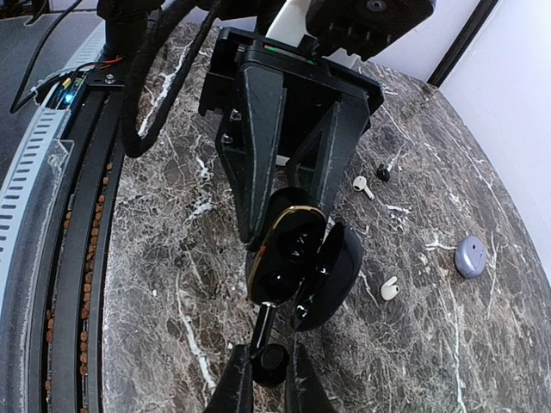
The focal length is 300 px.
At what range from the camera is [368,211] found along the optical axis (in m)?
0.325

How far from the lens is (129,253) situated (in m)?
0.223

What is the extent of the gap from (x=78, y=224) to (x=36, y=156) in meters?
0.103

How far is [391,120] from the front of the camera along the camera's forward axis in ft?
1.533

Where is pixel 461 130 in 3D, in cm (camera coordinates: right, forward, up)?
(45.6, 57.1, 18.0)

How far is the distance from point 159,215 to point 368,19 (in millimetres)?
222

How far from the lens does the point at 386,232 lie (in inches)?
12.44

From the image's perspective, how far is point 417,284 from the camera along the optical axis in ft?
0.945

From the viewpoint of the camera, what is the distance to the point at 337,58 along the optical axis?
0.150m

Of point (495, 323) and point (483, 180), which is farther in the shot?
point (483, 180)

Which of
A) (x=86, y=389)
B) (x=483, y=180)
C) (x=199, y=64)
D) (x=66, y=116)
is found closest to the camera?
(x=86, y=389)

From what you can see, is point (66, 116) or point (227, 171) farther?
point (66, 116)

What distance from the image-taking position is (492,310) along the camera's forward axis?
11.71 inches

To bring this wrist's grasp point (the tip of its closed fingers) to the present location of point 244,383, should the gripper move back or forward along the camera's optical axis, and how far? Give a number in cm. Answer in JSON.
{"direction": "back", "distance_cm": 2.6}

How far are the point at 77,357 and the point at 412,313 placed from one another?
1.002 feet

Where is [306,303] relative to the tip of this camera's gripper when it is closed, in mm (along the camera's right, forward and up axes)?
(15, 19, 14)

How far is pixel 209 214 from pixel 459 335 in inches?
11.98

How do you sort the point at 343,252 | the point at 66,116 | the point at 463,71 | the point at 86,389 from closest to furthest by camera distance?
the point at 343,252
the point at 86,389
the point at 66,116
the point at 463,71

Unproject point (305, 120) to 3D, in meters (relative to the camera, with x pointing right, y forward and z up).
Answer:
(0.021, 0.157, 0.048)

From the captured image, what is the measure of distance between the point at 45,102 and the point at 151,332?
307mm

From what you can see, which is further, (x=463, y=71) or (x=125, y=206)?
(x=463, y=71)

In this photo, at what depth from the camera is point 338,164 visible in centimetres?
13.3

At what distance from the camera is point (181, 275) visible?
0.227 metres

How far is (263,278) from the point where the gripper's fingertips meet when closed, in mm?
34

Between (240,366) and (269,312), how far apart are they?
0.094 ft

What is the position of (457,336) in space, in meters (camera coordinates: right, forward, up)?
(0.214, 0.262, -0.146)

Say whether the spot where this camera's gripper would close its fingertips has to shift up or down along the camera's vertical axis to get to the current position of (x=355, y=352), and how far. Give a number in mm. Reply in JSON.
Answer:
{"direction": "down", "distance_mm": 74}
